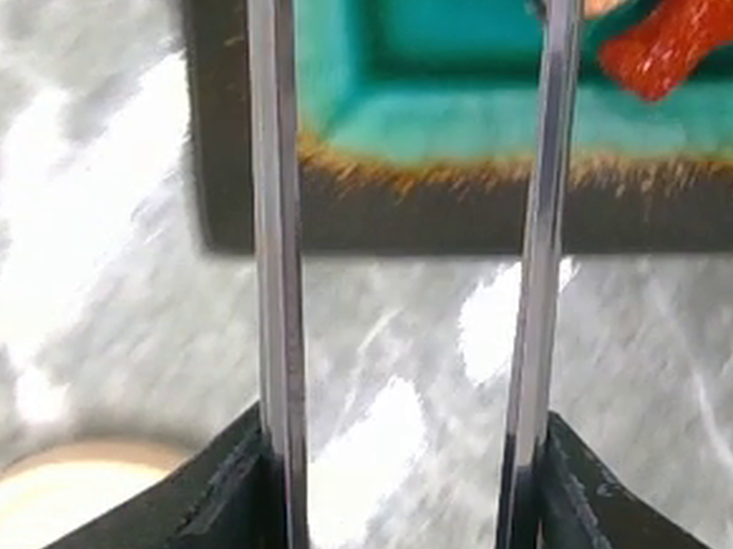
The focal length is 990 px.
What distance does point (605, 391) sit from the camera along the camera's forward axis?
0.29m

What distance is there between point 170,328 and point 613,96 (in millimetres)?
140

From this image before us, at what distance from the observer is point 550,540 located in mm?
104

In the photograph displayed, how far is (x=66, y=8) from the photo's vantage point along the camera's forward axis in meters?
0.27

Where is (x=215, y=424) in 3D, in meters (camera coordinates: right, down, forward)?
(-0.044, 0.045, 0.298)

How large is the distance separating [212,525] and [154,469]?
0.662 feet

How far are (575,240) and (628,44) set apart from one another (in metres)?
0.05

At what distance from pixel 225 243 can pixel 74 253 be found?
5.3cm

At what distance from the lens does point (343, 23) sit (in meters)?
0.25

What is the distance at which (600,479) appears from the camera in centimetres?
10.9

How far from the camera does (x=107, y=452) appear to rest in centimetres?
29.3

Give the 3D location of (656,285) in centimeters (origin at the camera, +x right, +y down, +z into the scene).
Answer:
(8.4, 0.3, 28.0)

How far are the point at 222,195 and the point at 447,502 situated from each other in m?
0.12

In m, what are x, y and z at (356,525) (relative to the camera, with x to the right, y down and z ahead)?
(-0.003, 0.078, 0.306)

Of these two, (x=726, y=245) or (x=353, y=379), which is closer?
(x=726, y=245)

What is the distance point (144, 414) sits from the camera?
29.8 cm

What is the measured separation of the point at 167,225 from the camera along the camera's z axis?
0.924 ft

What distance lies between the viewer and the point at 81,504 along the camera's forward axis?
29.6 centimetres

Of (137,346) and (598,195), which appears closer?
(598,195)

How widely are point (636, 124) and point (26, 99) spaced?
16.2cm
